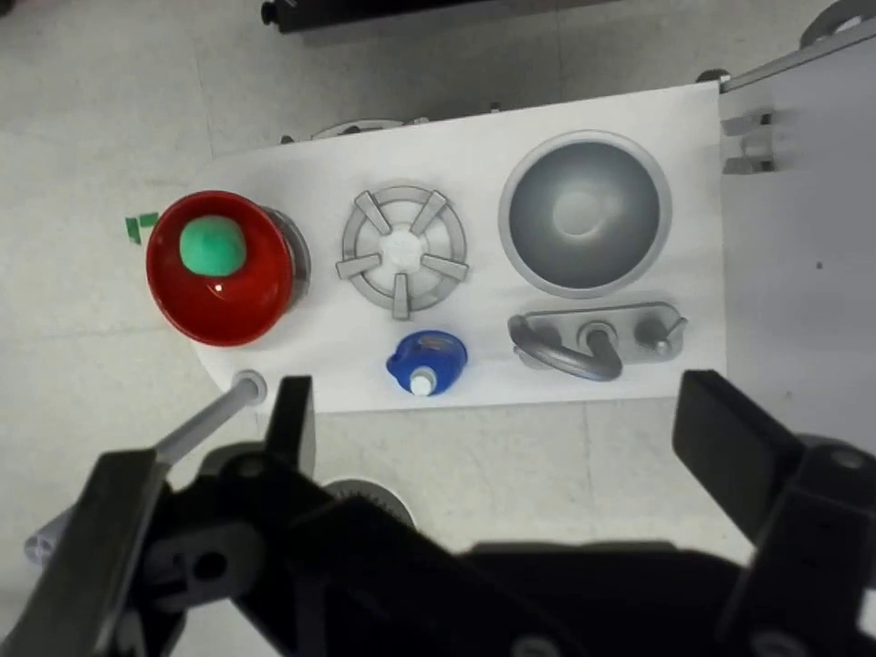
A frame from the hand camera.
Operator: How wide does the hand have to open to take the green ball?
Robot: It's about 65 mm across.
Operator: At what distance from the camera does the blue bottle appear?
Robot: It's about 626 mm away.
